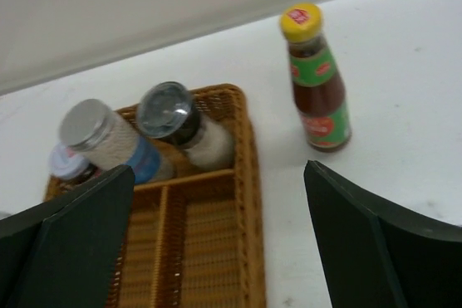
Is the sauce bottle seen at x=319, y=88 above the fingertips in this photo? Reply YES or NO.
YES.

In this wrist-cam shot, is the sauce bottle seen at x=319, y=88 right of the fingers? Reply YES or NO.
YES.

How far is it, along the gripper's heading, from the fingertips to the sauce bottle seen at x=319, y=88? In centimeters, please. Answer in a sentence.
The approach-axis offset between the TCP and the sauce bottle seen at x=319, y=88 is 13.3 cm.

